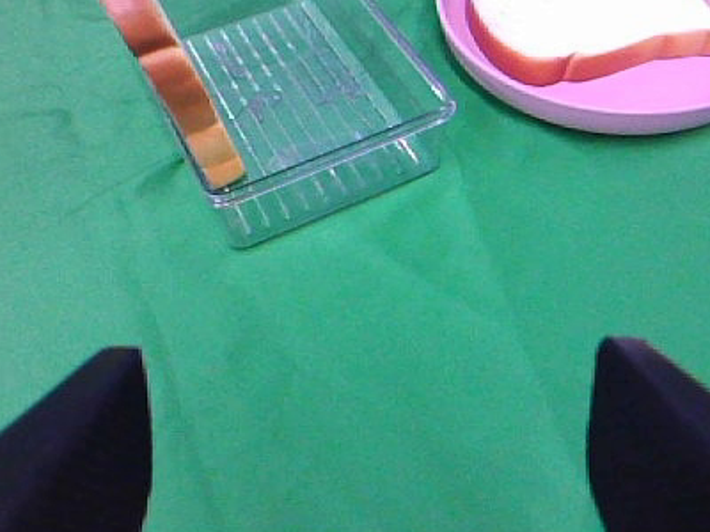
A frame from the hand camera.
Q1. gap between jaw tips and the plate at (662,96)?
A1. roughly 418 mm

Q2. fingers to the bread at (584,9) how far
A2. roughly 437 mm

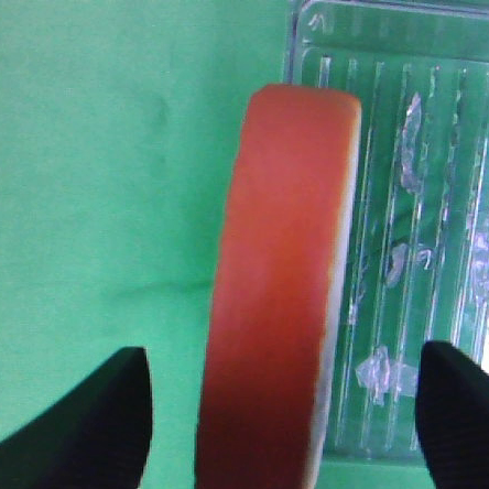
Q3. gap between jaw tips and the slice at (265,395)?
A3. roughly 32 mm

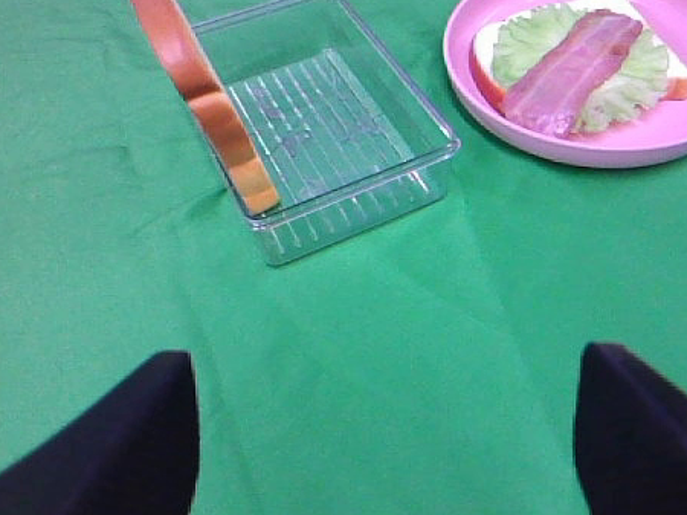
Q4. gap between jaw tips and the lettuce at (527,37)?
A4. roughly 435 mm

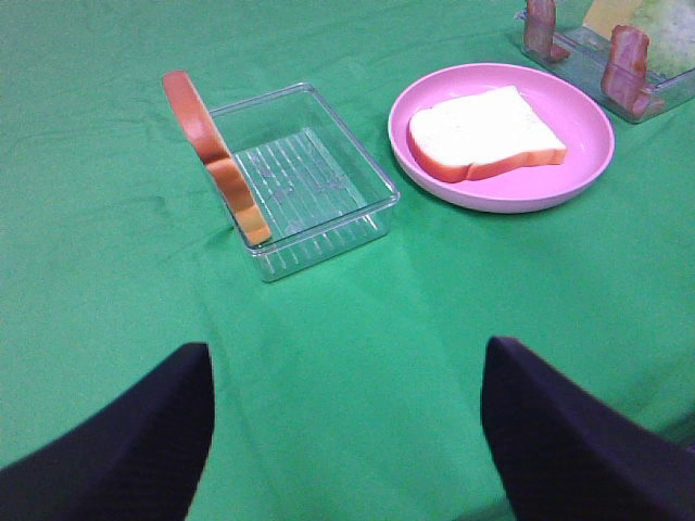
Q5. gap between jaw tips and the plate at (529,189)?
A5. roughly 419 mm

